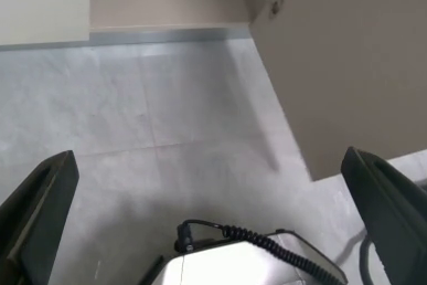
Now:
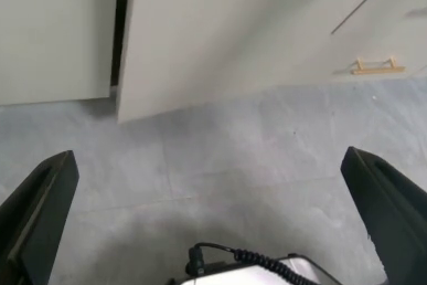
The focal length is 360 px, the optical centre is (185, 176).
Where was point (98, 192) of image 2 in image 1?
[80, 139]
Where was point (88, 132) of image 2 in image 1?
[69, 79]
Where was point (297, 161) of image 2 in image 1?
[278, 111]
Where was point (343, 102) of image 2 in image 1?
hidden
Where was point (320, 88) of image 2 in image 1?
hidden
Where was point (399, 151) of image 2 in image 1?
hidden
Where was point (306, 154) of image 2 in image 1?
hidden
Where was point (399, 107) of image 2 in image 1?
hidden
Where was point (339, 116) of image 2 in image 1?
hidden
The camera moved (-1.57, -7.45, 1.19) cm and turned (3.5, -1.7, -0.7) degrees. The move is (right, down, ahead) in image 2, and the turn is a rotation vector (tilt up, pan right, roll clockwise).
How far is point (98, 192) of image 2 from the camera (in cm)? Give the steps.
Match in image 1: (80, 139)
Lens distortion: small
Corrected for the turn = (80, 139) rotated by (-3.5, 1.7, 0.7) degrees = (92, 160)
Disparity in y = 160 - 192 = -32 px
Pixels from centre = 160 - 176 = -16 px
Depth = (focal length · move down - pixels from centre · move ahead) / disparity = (360 · (-7.45) - (-16) · 1.19) / (-32) = (-2682 - (-19.04)) / (-32) = -2662.96 / (-32) = 83.2 cm
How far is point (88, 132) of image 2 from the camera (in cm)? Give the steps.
Match in image 1: (69, 79)
Lens distortion: small
Corrected for the turn = (69, 79) rotated by (-3.5, 1.7, 0.7) degrees = (83, 102)
Disparity in y = 102 - 132 = -30 px
Pixels from centre = 102 - 176 = -74 px
Depth = (focal length · move down - pixels from centre · move ahead) / disparity = (360 · (-7.45) - (-74) · 1.19) / (-30) = (-2682 - (-88.06)) / (-30) = -2593.94 / (-30) = 86.5 cm
